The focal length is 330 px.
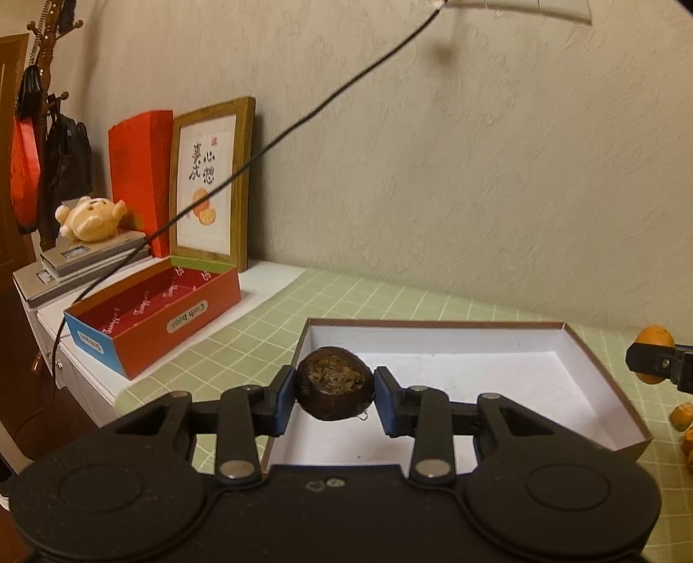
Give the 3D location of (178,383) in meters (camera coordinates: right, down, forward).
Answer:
(-0.188, 0.113, 0.328)

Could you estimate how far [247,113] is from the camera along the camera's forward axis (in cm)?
55.1

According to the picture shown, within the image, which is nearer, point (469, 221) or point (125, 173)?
point (469, 221)

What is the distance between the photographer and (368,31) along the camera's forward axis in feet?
1.467

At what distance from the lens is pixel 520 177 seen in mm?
440

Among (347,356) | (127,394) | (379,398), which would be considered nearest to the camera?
(379,398)

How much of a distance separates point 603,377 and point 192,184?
2.610ft

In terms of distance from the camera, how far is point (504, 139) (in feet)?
1.415

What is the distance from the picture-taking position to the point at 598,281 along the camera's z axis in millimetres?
428

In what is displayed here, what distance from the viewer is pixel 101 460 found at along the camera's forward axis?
0.050 metres

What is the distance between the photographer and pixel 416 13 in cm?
40.2

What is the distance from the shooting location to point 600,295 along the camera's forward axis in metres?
0.432

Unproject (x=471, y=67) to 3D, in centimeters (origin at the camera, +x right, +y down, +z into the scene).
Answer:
(19.2, -32.9, 40.7)

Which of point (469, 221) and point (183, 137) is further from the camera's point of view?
point (183, 137)

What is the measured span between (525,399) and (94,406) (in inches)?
22.79

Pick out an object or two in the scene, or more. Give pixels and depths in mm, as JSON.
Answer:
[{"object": "open red box", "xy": [166, 318], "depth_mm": 375}, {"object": "dark brown fruit", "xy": [336, 390], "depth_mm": 136}, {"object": "shallow white-lined box", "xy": [563, 345], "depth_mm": 355}, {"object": "plush toy", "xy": [90, 218], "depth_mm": 614}]

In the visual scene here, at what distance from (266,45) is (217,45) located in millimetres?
151

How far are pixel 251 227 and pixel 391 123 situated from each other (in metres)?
0.374
